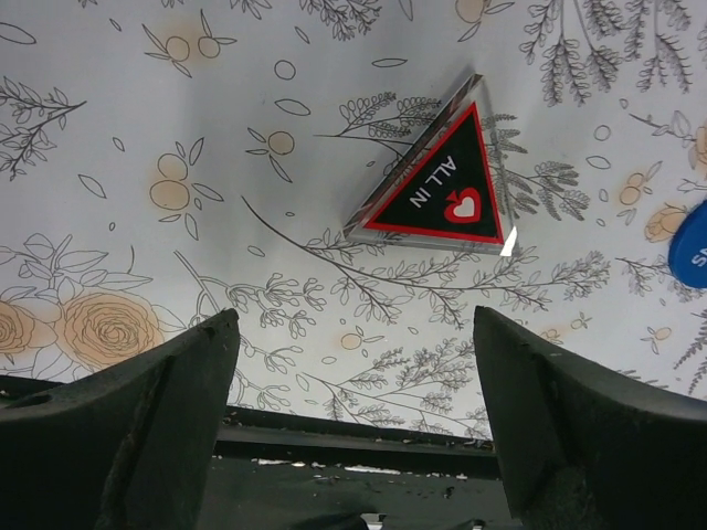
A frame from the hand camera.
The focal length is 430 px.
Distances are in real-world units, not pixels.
Compute the norm of the vector from the point at (377,254) to the point at (474,216).
Answer:
4.0 centimetres.
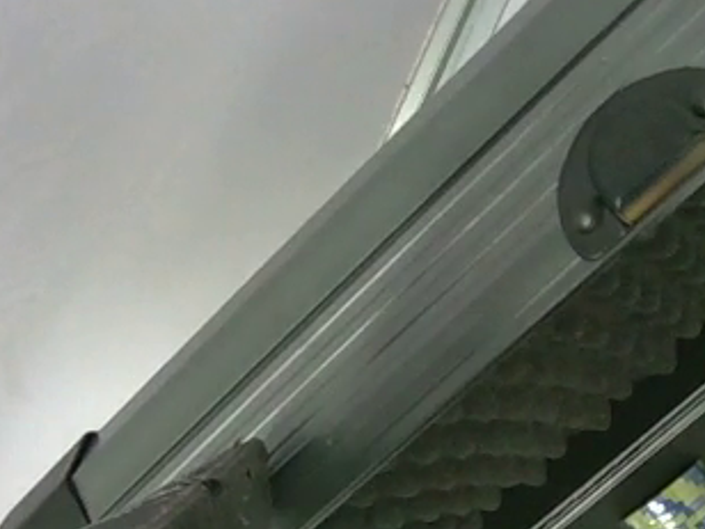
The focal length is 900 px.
Compute the norm of the vector from the point at (561,62) to the point at (369,195).
Answer:
3.8 centimetres.
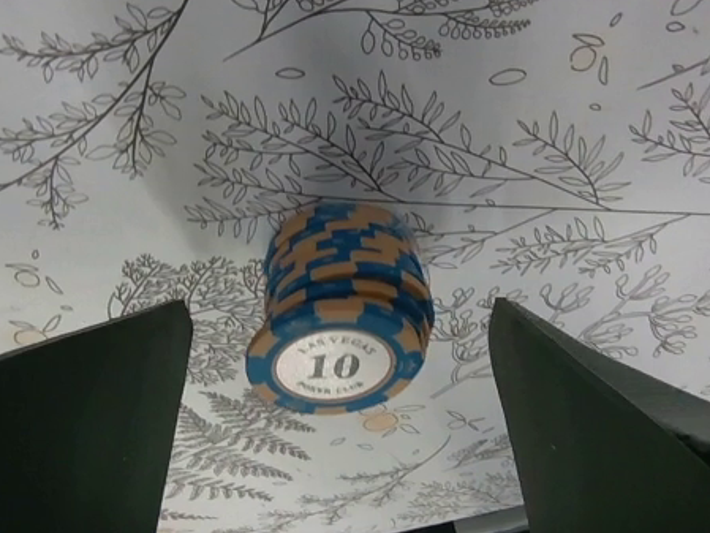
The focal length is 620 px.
Compute the norm of the vector from the point at (263,223) to the point at (440,79).
Answer:
5.6 centimetres.
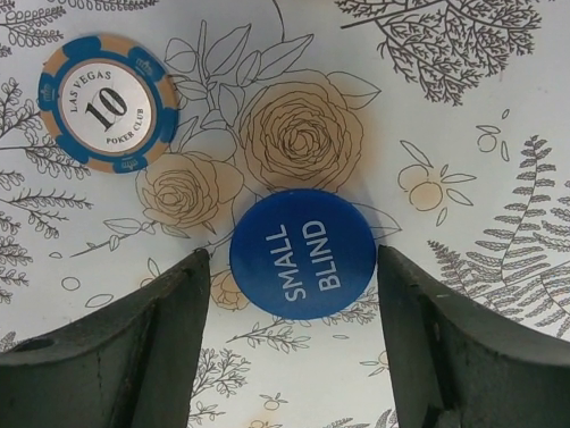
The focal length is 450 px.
Compute the norm of the vector from the point at (114,406) to the point at (245,351).
Answer:
9.7 centimetres.
